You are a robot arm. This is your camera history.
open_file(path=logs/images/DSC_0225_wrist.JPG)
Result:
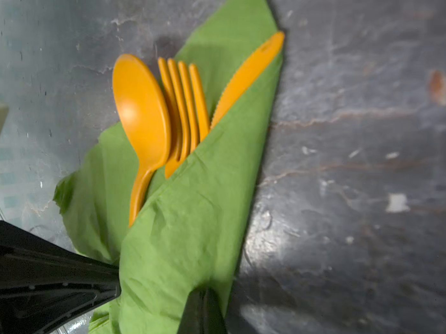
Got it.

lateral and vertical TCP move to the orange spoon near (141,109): left 2.5 cm, up 7.2 cm
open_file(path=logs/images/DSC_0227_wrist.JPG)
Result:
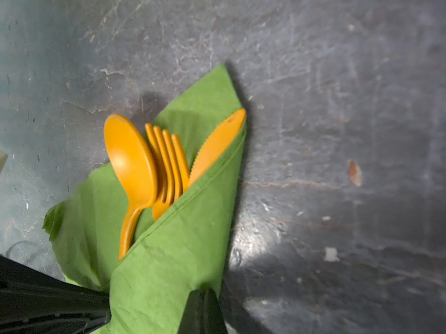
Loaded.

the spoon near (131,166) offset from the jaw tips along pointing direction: 3.4 cm
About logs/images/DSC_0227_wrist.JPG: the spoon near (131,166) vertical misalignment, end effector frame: up 4.8 cm
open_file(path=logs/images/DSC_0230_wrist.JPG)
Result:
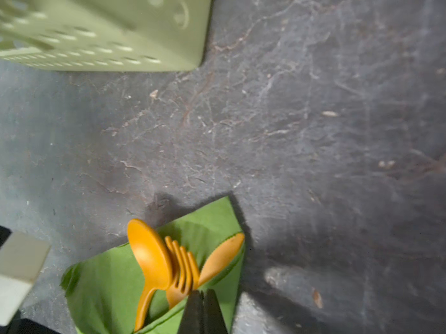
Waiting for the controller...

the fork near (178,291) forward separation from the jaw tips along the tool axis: 1.8 cm
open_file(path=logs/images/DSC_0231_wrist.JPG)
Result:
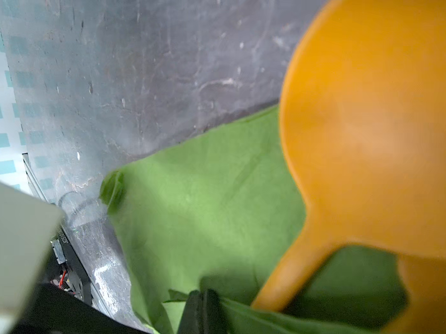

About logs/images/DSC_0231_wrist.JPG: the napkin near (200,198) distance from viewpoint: 8.3 cm
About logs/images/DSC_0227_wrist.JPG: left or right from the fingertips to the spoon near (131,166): left
